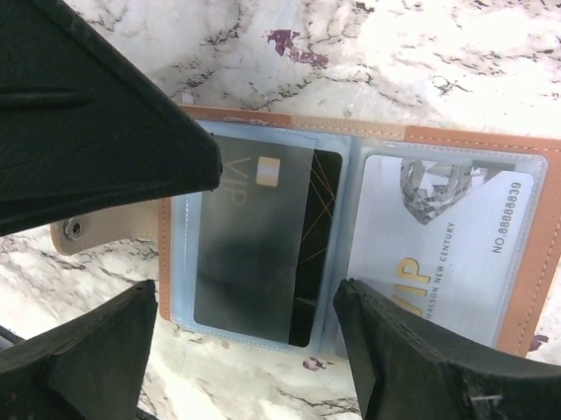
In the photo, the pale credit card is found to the right of the gripper.
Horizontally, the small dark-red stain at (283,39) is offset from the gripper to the right.
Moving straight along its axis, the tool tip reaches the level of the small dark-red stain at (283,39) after 3 in.
